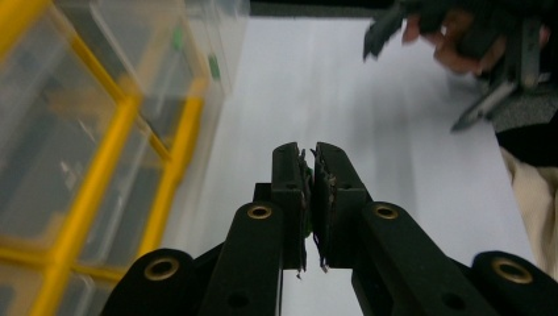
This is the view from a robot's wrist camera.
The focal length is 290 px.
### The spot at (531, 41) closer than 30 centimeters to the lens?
Yes

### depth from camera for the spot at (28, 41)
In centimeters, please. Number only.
14.2

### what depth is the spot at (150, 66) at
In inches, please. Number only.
7.8

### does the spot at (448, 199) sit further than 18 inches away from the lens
No

